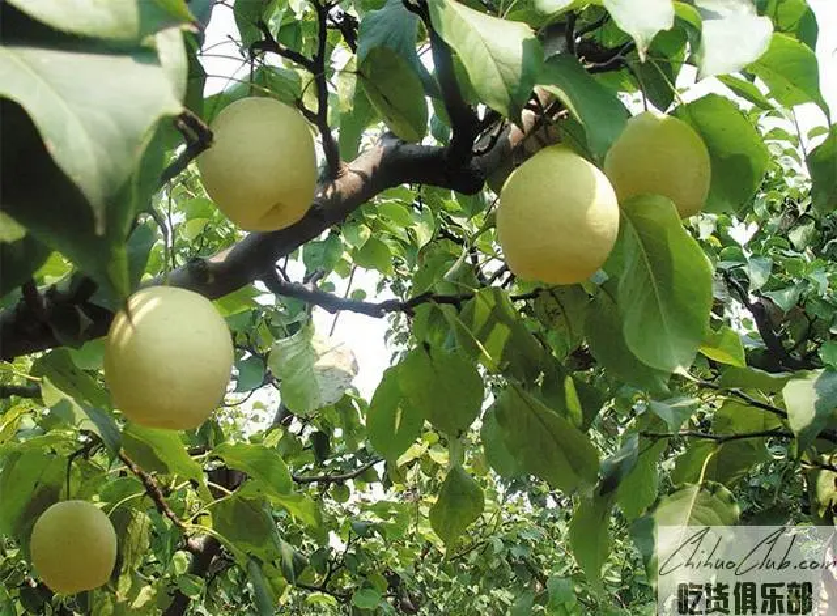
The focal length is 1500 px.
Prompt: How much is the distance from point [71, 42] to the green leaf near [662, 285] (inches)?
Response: 16.5 in

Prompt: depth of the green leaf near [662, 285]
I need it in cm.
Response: 93.4 cm

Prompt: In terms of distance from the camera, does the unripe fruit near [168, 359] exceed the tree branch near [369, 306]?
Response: Nope

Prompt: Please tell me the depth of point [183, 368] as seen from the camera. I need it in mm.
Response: 815 mm

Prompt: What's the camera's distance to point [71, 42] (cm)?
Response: 66.7 cm

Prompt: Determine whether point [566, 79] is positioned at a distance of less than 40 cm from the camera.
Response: Nope

